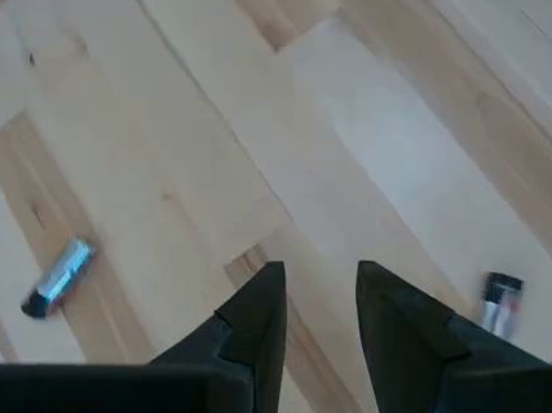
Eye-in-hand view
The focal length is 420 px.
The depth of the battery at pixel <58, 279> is 9.1 inches.
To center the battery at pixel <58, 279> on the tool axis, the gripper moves 5.2 inches left and 2.4 inches down.
